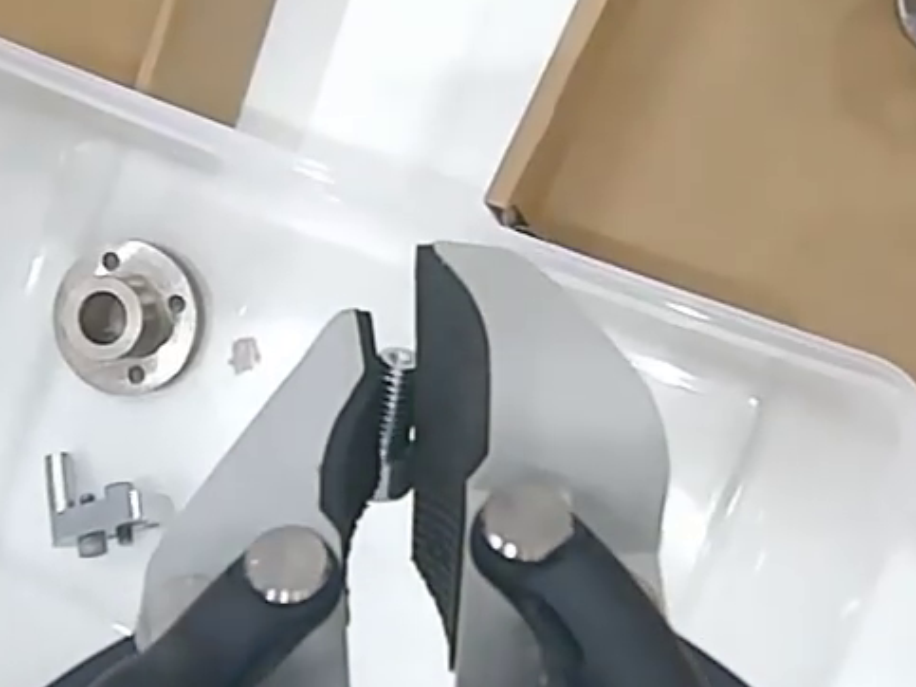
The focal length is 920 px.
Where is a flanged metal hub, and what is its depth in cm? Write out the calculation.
Pixel: (122, 317)
Edge pixels: (128, 241), (128, 397)
Apparent size = 397 − 241 = 156 px
Real size ≈ 5.6 cm
Distance = focal length × real size ÷ apparent size = 920 × 5.6 ÷ 156 = 33.0 cm
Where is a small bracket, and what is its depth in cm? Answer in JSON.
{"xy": [88, 517], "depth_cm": 32.5}
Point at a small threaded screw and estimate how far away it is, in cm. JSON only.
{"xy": [391, 405], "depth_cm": 12.1}
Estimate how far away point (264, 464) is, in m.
0.100
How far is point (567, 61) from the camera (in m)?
0.243
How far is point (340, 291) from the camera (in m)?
0.326
